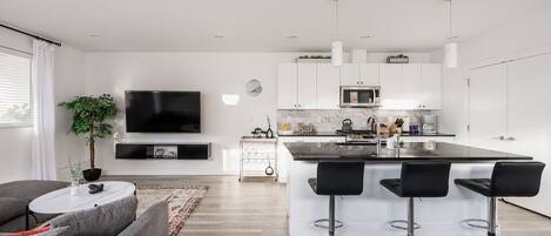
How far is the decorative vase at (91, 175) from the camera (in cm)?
571.9
